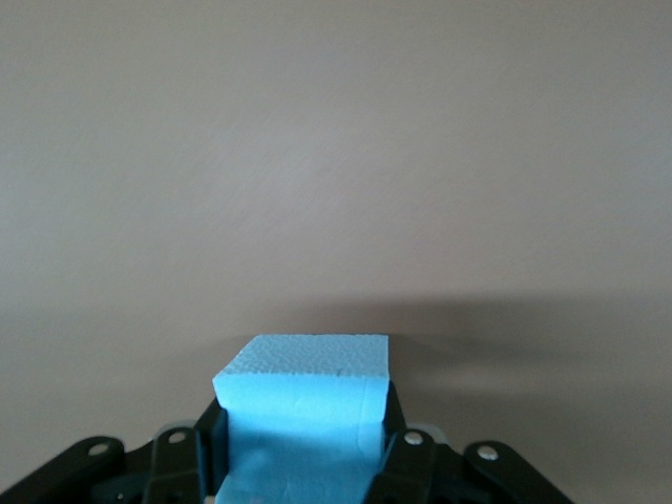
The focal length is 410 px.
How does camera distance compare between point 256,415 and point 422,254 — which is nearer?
point 256,415

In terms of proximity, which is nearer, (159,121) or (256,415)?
(256,415)

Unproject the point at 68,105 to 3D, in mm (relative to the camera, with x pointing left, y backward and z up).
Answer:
(136, -203, 75)

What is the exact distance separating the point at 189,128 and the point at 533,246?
0.17m

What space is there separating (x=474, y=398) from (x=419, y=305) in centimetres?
5.1

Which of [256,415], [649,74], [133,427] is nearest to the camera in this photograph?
[256,415]

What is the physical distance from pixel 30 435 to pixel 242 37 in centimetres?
22.9

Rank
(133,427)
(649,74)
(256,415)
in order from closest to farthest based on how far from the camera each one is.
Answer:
(256,415), (649,74), (133,427)

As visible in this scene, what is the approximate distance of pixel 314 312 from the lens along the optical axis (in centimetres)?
19.6

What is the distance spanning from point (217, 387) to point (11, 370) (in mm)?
154

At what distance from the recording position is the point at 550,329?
0.19 m

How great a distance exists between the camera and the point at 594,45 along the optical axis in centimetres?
18.3

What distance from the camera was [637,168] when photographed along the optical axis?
0.18 meters

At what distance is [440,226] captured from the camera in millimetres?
190

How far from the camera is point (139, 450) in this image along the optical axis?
116mm

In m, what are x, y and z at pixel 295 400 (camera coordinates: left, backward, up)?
(0.014, -0.129, -0.047)

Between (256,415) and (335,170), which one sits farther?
(335,170)

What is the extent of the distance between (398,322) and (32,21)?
0.24 meters

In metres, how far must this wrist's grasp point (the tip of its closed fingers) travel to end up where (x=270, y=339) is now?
0.03

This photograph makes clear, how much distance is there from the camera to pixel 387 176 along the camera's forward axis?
192mm

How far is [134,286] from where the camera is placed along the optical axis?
7.97 inches

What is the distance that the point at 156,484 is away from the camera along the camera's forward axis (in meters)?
0.09

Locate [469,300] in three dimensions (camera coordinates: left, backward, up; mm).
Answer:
(-61, -190, -22)

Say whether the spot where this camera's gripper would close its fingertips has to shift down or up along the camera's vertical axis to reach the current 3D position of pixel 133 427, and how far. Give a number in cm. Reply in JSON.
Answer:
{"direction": "down", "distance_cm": 2.9}

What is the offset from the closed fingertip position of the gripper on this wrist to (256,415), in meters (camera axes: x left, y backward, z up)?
(0.015, 0.034, 0.008)

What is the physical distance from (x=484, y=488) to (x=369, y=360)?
0.185 ft

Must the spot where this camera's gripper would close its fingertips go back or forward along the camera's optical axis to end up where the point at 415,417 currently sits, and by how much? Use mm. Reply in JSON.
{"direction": "forward", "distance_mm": 29}
